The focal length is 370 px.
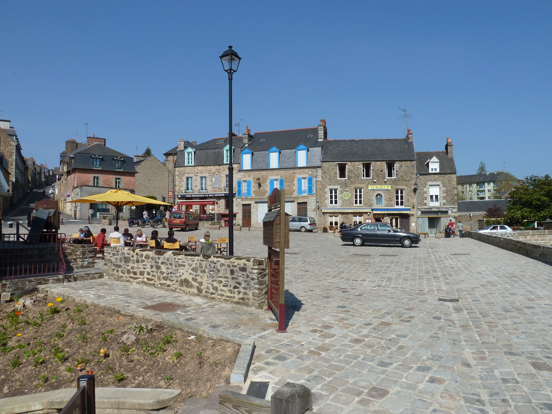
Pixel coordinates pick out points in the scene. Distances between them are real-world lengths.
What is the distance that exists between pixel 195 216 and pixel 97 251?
1739cm

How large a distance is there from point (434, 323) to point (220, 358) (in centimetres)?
341

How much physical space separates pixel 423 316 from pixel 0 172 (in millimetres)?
11261

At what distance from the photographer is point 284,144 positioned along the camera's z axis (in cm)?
3691

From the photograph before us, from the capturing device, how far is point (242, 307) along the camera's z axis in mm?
6422

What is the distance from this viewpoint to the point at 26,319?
6762 millimetres

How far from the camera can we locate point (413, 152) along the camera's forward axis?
1350 inches

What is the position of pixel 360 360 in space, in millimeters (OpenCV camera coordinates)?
(974, 1773, 4211)

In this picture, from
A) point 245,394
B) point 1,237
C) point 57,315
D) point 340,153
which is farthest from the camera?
point 340,153

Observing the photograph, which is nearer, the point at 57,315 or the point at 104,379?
the point at 104,379

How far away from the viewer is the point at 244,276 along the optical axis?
6457 millimetres

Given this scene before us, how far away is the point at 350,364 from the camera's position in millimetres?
4105

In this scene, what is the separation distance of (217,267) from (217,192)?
31401 millimetres

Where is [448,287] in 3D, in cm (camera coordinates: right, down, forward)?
(412, 193, 873)

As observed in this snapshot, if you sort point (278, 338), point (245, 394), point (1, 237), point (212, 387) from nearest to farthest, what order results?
point (245, 394) < point (212, 387) < point (278, 338) < point (1, 237)

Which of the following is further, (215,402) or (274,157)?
(274,157)

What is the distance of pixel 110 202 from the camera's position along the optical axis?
13.4 meters

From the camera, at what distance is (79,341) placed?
5.62 m

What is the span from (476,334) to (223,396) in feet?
14.1

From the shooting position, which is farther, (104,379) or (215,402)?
(104,379)

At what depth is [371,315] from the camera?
6.14 m

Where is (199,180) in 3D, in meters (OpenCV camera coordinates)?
(-8.09, -2.79, 38.75)

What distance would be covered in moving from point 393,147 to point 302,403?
118 feet
